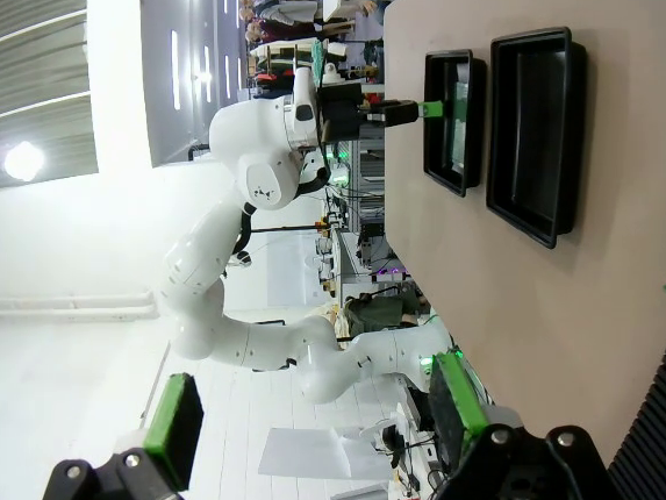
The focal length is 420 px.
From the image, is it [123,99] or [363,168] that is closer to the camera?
[363,168]

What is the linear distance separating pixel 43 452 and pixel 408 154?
11.006 ft

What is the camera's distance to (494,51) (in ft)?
1.28

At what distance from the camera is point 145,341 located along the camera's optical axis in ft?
13.57

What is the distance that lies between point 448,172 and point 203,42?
6406 mm

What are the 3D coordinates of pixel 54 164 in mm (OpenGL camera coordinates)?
(-3068, 960, -3858)

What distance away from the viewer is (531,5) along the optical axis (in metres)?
0.34

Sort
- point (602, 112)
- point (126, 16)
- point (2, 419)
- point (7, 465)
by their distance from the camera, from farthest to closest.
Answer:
point (126, 16), point (2, 419), point (7, 465), point (602, 112)

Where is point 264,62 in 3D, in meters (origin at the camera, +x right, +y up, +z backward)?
(-0.652, 1.789, -3.701)

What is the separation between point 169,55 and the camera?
4.42 m

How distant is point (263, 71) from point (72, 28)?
84.69 inches

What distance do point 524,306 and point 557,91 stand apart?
0.23m

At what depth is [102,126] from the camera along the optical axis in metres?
3.78

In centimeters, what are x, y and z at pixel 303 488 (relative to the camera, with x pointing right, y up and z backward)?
(-18.9, -152.8, -239.1)

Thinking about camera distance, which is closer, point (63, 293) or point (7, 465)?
point (7, 465)

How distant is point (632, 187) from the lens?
257 millimetres

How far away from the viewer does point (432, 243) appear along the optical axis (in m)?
0.74

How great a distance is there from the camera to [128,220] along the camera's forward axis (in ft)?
13.75

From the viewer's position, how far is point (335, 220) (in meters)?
2.98

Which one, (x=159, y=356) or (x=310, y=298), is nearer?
(x=310, y=298)

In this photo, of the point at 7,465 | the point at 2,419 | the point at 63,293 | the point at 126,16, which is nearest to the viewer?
the point at 7,465

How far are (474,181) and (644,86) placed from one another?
0.32 metres

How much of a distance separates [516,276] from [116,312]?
4.92 m
